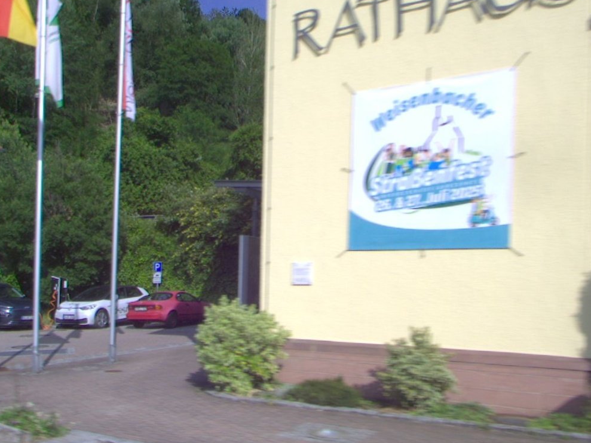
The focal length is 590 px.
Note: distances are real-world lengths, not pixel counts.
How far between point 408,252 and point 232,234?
54.4 ft

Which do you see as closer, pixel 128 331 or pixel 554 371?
pixel 554 371

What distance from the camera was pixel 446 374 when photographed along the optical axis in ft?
21.0

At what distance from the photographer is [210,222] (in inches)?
951

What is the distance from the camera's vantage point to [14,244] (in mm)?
23264

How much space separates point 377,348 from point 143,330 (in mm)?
14130

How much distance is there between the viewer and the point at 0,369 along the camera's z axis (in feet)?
34.8

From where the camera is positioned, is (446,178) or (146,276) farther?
(146,276)

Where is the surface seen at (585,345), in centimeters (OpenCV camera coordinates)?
(311, 129, 633)

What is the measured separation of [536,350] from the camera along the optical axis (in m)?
6.54

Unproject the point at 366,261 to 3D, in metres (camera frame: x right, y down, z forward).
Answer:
(0.92, 0.51, 7.63)

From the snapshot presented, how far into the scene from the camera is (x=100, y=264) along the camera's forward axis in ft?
80.2

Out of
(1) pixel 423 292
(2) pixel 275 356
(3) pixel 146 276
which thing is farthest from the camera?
(3) pixel 146 276

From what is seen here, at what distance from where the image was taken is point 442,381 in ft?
20.8

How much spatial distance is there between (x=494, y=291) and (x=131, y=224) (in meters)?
22.9

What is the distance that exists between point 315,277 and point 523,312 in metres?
2.66

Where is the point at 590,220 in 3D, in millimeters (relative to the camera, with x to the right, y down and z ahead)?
(3163, 2, 6470)

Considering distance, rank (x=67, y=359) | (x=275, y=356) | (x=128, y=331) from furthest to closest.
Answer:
(x=128, y=331)
(x=67, y=359)
(x=275, y=356)

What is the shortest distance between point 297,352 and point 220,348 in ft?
3.46

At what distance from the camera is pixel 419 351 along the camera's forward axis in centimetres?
677

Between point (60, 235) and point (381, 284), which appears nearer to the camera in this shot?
point (381, 284)

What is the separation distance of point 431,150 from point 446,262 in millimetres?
1332

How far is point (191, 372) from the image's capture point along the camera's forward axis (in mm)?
10052
